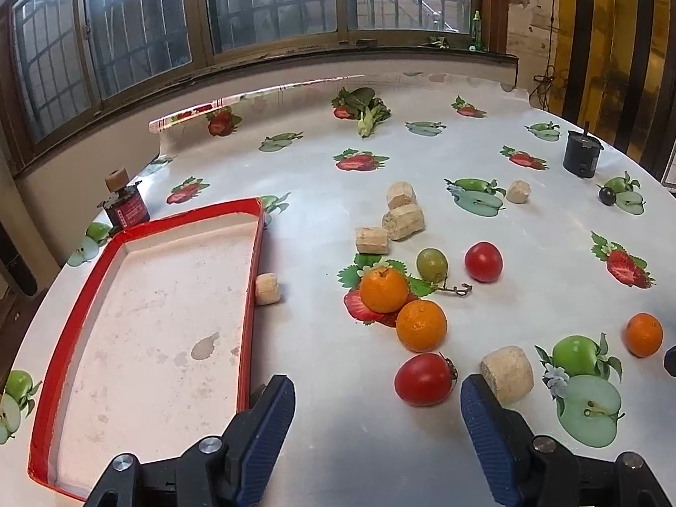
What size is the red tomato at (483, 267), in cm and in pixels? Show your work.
True size ≈ 3.4 cm
Edge pixels: (483, 241), (483, 283)
Size in pixels = 283 − 241 = 42 px
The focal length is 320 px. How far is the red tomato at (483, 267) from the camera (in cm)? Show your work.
Distance from the camera = focal length × true size ÷ size in pixels = 320 × 3.4 ÷ 42 = 25.9 cm
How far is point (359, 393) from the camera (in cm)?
20.1
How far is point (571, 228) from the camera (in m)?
0.32
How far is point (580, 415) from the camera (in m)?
0.18
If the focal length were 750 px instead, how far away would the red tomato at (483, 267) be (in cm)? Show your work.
Distance from the camera = focal length × true size ÷ size in pixels = 750 × 3.4 ÷ 42 = 60.7 cm
